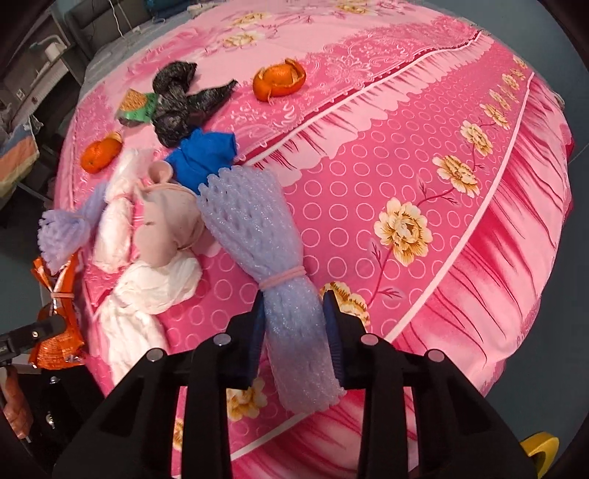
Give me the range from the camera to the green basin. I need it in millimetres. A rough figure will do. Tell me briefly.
I can't tell, because I don't see any green basin.
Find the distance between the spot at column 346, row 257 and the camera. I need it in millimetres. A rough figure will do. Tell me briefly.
Around 159 millimeters.
